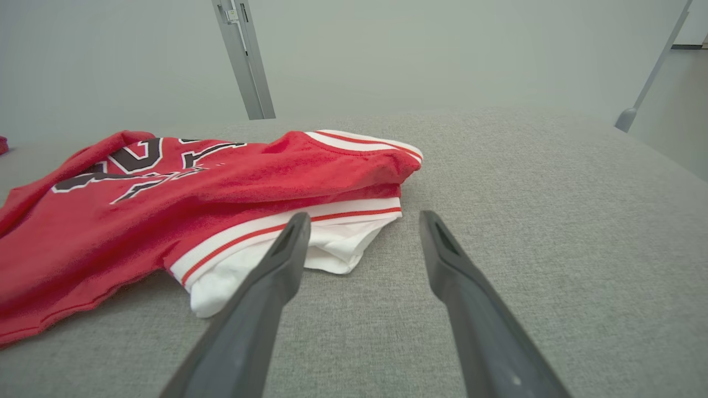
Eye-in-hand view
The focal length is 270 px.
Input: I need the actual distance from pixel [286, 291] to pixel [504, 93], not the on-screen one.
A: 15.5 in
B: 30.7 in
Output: B
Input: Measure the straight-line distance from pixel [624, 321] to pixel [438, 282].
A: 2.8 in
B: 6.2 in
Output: B
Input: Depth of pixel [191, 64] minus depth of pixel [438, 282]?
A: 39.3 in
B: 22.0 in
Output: B
